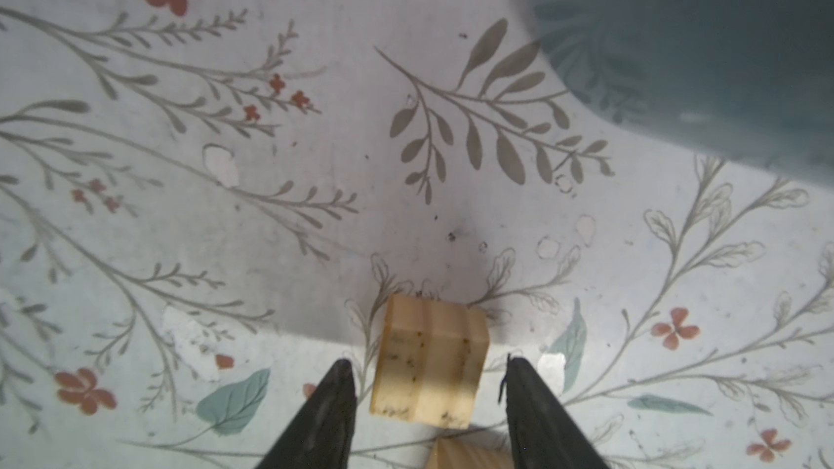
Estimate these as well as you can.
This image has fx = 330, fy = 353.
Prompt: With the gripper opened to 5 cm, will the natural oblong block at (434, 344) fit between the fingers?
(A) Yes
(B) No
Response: A

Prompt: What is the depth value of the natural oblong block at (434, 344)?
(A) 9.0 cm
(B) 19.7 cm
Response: A

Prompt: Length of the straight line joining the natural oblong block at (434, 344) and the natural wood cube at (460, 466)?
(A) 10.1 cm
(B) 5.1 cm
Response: B

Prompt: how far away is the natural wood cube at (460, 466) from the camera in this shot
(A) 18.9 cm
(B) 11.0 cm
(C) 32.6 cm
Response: B

